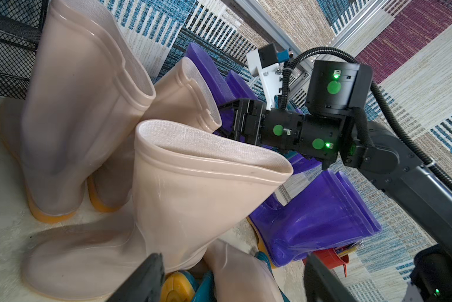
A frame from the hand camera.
distance from fingertips to the beige boot near (204, 177) ... 9 cm.
